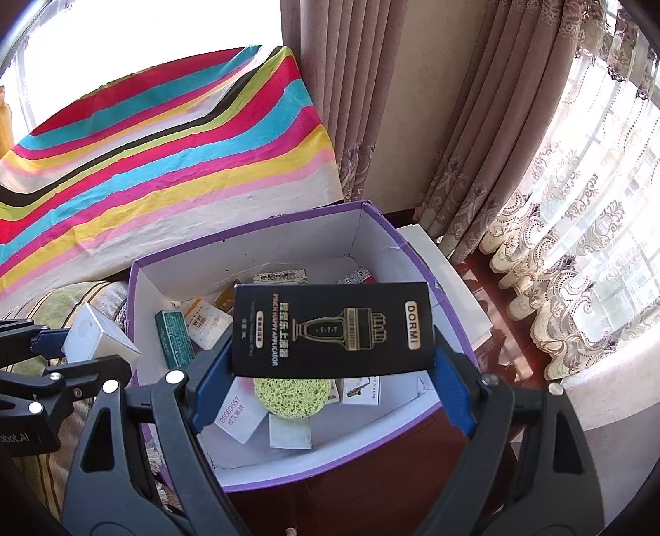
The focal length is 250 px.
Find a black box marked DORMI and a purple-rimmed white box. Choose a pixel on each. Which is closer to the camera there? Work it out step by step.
Black box marked DORMI: at (289, 330), depth ≈ 9.4 cm
Purple-rimmed white box: at (331, 240), depth ≈ 35.1 cm
Depths: 9.4 < 35.1
Answer: black box marked DORMI
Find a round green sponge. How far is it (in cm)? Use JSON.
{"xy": [289, 399], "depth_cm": 22.1}
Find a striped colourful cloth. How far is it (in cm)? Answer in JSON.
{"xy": [184, 149], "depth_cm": 36.8}
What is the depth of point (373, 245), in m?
0.331
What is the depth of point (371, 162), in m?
0.809
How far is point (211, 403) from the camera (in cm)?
7.2
